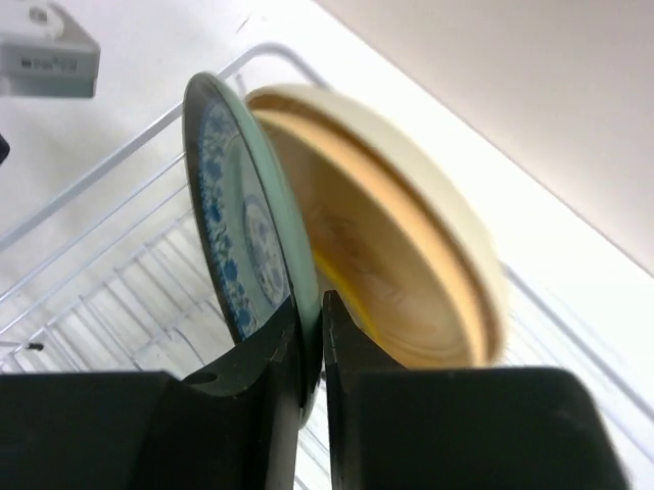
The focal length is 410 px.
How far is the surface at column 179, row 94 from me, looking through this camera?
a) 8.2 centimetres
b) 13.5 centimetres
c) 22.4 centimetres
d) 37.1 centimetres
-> d
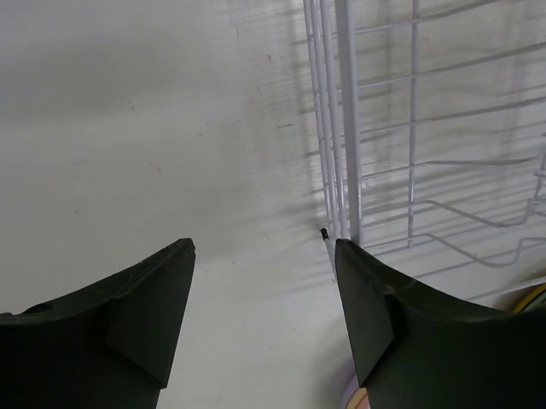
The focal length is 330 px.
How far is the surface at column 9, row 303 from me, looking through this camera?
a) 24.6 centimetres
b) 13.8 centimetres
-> a
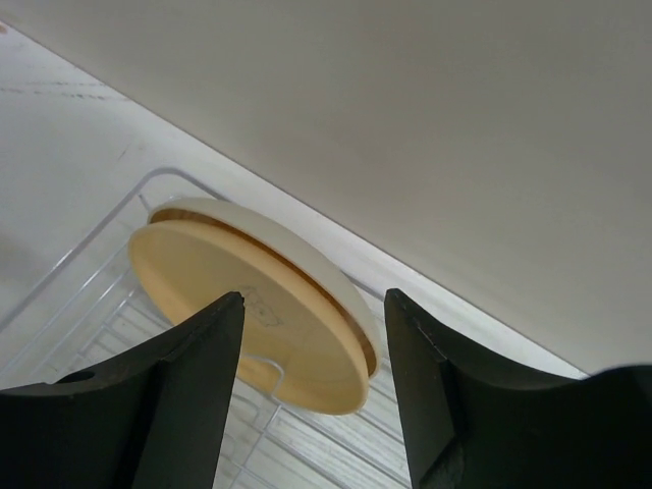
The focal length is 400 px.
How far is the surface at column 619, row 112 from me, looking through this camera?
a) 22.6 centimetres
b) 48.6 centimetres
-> a
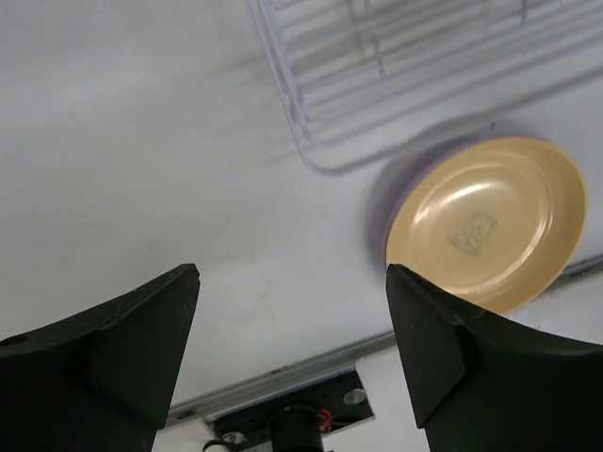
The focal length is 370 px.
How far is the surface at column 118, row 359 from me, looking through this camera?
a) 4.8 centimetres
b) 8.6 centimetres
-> b
